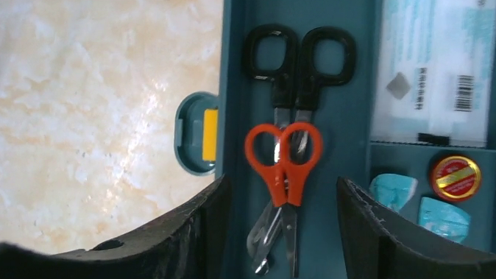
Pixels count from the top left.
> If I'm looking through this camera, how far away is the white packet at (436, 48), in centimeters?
I'd say 16.9 cm.
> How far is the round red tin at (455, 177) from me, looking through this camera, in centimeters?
That's 17.1 cm.
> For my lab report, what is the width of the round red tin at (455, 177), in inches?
Best guess: 1.0 in.
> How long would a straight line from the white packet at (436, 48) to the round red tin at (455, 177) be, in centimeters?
~7.0 cm
